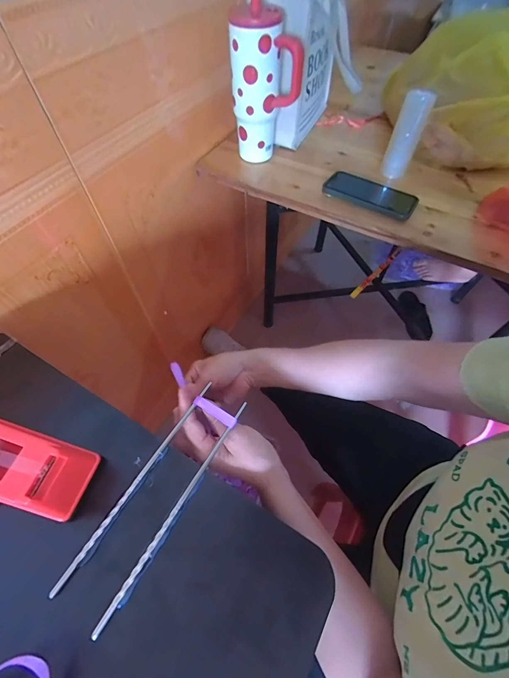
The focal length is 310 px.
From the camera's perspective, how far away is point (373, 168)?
630 mm

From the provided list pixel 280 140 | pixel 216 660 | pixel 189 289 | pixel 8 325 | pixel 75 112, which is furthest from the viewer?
pixel 189 289

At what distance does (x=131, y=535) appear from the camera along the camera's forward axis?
277mm

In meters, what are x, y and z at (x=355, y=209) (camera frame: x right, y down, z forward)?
(0.182, -0.232, 0.553)

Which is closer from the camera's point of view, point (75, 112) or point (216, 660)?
point (216, 660)

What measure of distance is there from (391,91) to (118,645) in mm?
1017

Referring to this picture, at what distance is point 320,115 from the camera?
77.2cm

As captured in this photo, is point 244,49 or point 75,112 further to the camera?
point 244,49

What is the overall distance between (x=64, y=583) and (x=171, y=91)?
753 millimetres

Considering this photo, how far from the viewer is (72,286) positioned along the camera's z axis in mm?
521

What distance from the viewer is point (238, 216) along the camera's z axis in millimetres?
941

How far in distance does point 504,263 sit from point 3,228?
71.9 cm

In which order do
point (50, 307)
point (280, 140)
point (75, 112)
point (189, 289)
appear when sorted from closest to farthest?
point (75, 112) < point (50, 307) < point (280, 140) < point (189, 289)

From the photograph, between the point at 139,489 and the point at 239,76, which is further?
the point at 239,76

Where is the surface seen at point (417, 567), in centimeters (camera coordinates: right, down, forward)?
(15.0, 21.1, 28.4)

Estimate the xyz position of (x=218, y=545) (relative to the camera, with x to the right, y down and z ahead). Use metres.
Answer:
(-0.032, 0.183, 0.272)

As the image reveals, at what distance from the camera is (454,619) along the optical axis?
0.222 meters

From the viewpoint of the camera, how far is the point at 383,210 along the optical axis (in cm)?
54.2

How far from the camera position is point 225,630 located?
246 mm

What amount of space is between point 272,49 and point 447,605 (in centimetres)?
71.8

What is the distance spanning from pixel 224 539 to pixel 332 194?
1.852ft

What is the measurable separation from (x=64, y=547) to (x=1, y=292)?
0.342m

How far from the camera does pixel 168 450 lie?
1.046 ft
